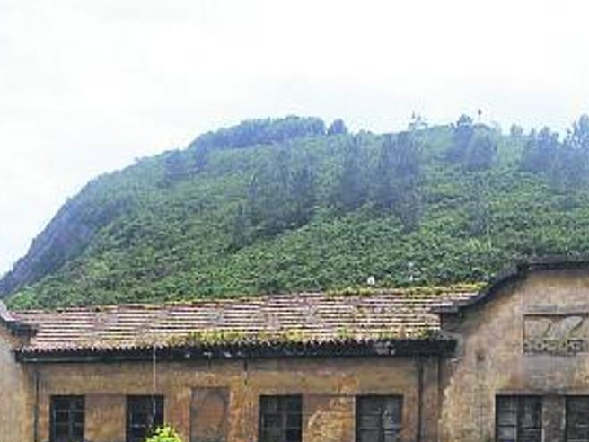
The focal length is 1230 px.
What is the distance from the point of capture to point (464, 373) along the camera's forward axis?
23.1m

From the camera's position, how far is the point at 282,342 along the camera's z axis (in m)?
24.9

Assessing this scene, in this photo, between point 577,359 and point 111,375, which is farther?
point 111,375

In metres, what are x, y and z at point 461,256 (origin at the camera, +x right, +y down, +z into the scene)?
(9.42, 2.00, 69.19)

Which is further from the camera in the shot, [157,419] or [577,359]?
[157,419]

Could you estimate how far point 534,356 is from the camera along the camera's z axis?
22.4 metres

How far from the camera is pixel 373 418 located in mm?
24320

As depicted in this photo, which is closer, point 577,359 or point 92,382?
point 577,359

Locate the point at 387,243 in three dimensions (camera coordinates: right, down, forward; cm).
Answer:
(586, 139, 7745)

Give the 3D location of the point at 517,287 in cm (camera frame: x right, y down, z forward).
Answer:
(408, 121, 2251)

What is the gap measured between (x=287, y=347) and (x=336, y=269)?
51519mm

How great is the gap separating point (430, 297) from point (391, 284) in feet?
147

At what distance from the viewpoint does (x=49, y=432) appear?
2815 cm

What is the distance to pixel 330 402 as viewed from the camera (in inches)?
969

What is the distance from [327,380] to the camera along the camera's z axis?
24.6 metres

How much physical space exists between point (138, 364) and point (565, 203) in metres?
51.1

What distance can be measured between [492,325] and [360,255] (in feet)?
180

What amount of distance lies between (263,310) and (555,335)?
717 centimetres

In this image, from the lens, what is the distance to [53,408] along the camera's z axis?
92.7ft

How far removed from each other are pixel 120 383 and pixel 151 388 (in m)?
0.84

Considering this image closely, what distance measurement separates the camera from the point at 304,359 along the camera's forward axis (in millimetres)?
24881
